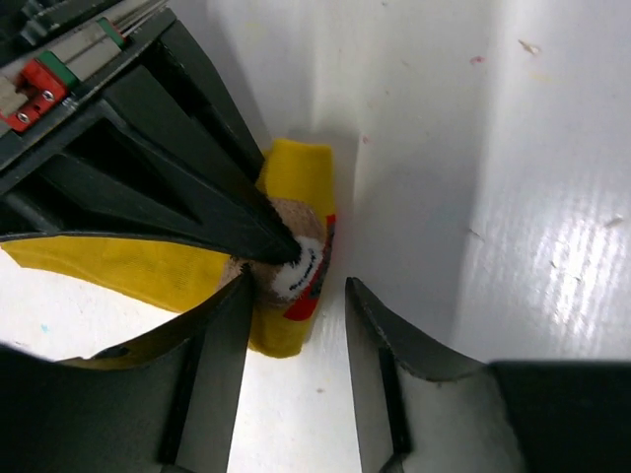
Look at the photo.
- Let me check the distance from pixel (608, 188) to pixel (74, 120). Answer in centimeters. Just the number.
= 14.9
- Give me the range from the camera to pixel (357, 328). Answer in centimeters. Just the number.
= 10.7
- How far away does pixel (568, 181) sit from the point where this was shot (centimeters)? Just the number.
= 11.7
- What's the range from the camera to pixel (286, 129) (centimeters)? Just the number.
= 15.1
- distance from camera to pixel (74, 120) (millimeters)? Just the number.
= 95
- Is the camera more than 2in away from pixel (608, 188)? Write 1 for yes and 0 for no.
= 1
